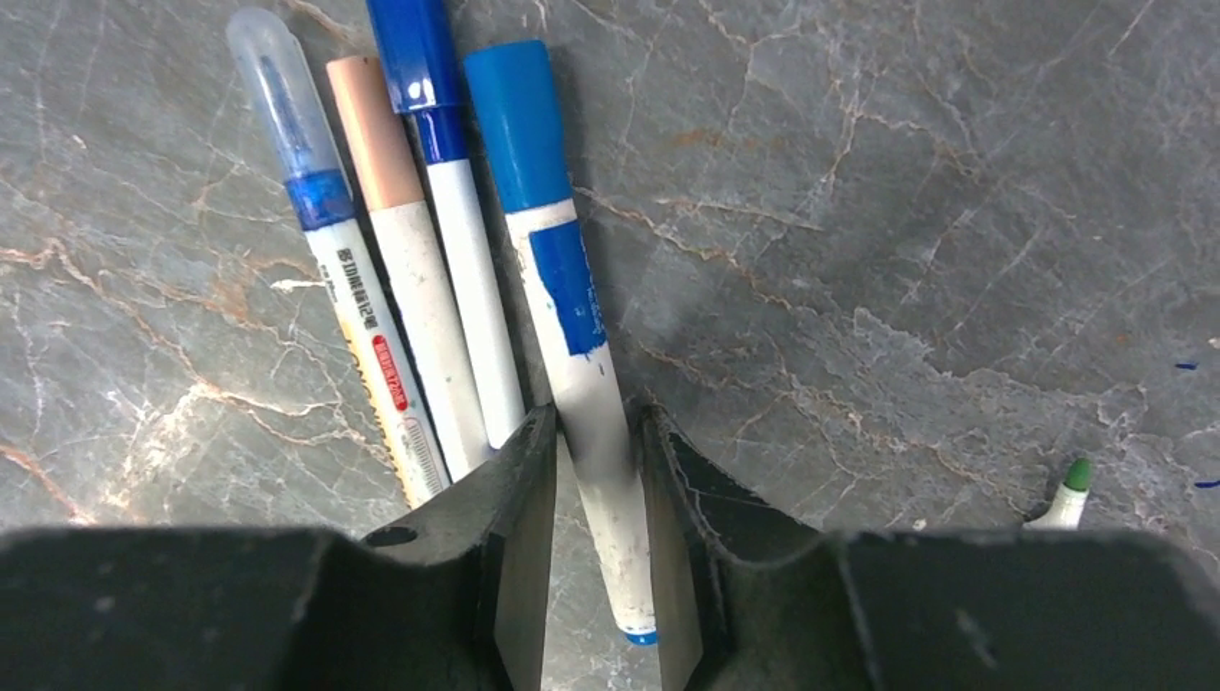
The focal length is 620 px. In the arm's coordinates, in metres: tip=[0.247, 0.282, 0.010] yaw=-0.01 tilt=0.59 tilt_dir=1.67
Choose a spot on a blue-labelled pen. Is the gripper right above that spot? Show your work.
Blue-labelled pen: at (510, 79)
Going straight down, the gripper lands at: (600, 417)
Error right in the image ~ -0.016 m
Error up in the image ~ 0.074 m
Image right, in the arm's axes = (cos(yaw), sin(yaw)) = (cos(-0.01), sin(-0.01)) = (1.000, -0.010)
Image up, in the arm's axes = (-sin(yaw), cos(yaw)) = (0.010, 1.000)
Move = error right * image right + error up * image up = -0.016 * (1.000, -0.010) + 0.074 * (0.010, 1.000) = (-0.015, 0.074) m
Target = tip + move = (0.247, 0.282) + (-0.015, 0.074) = (0.232, 0.356) m
Distance to move = sqrt((-0.015)**2 + 0.074**2) = 0.076 m
Lined up (within 0.02 m)? 0.076 >= 0.02, so no
